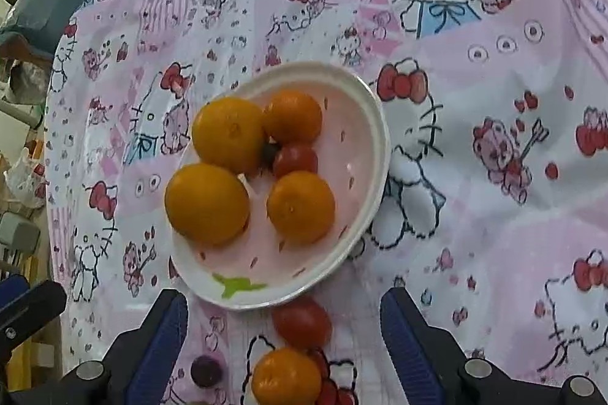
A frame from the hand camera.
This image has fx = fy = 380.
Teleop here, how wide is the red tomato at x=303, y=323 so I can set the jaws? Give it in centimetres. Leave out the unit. 3.1
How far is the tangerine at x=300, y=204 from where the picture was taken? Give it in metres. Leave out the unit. 0.234
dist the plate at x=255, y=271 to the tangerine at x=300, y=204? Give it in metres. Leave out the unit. 0.067
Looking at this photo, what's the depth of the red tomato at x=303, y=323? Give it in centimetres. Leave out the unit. 21.6
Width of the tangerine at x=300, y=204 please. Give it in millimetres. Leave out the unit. 43
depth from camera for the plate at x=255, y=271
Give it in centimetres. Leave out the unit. 27.0
